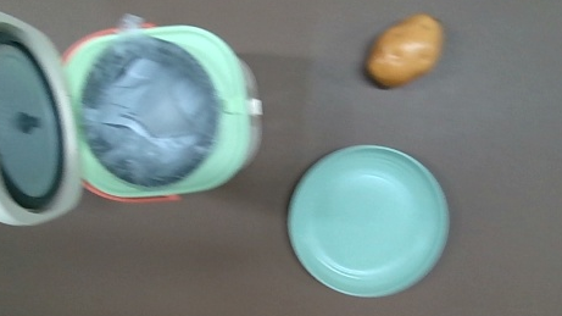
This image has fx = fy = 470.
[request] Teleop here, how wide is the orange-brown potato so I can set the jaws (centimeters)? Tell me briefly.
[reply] The true width of the orange-brown potato is 6.5 cm.
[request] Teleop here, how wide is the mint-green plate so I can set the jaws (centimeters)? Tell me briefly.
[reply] The true width of the mint-green plate is 20.6 cm.
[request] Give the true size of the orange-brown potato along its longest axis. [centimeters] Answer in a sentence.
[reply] Measured along its longest side, the orange-brown potato is about 9.7 cm.
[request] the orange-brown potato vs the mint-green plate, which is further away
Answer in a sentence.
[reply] Of the orange-brown potato and the mint-green plate, the more distant from the viewpoint is the mint-green plate.
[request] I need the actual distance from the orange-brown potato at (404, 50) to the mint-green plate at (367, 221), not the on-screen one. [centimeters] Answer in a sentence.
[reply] The Euclidean distance from the orange-brown potato to the mint-green plate measures 21.5 cm.
